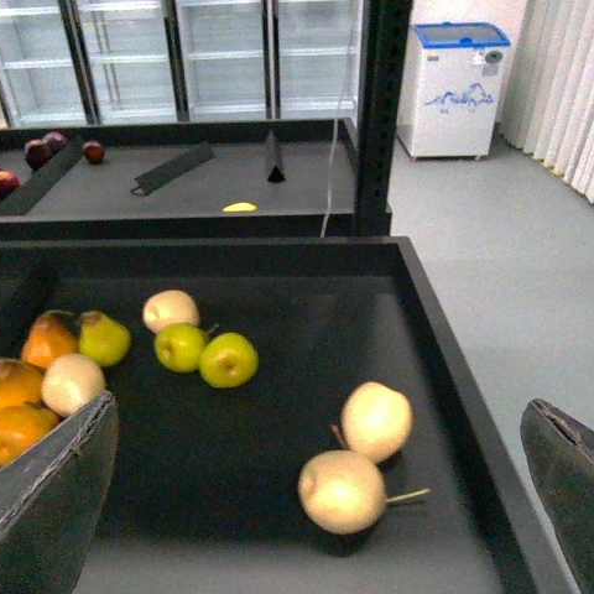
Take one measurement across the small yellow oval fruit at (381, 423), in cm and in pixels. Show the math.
Physical size ~ 7.6 cm
Opposite edges: (345, 403), (406, 438)
Size in the image = sqrt((406 - 345)**2 + (438 - 403)**2) = 70 px
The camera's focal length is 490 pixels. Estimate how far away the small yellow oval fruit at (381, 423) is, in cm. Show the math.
Distance = focal length * physical size / size in the image = 490 * 7.6 / 70 = 53.2 cm
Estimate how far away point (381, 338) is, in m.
0.77
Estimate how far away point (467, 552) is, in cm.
46.1
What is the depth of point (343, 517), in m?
0.45
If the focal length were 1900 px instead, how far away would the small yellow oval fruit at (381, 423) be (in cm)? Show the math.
Distance = focal length * physical size / size in the image = 1900 * 7.6 / 70 = 206.3 cm
